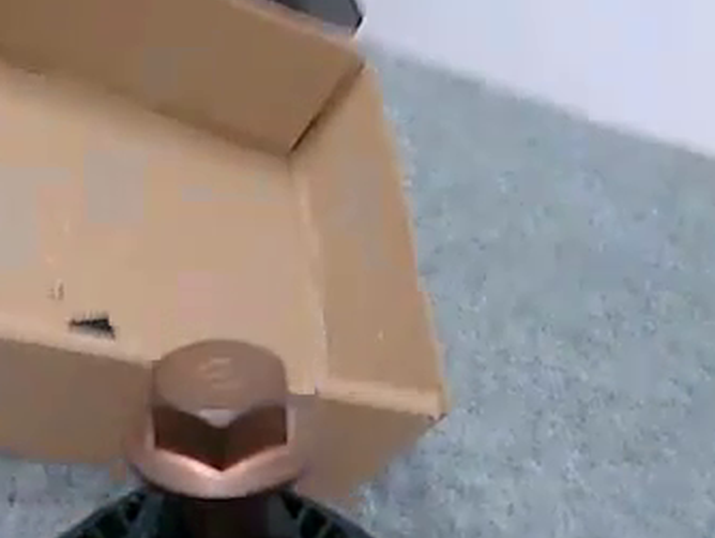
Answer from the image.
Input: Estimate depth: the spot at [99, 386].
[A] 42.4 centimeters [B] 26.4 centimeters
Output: [B] 26.4 centimeters
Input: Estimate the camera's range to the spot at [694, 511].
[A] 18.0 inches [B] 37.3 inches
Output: [A] 18.0 inches
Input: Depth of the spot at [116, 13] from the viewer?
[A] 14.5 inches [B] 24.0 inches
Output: [A] 14.5 inches
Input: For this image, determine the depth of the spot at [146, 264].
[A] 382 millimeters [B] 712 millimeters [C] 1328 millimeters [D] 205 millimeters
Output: [A] 382 millimeters
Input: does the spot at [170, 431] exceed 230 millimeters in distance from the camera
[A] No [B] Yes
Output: [A] No
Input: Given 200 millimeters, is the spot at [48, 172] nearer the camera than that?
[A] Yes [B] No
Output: [B] No
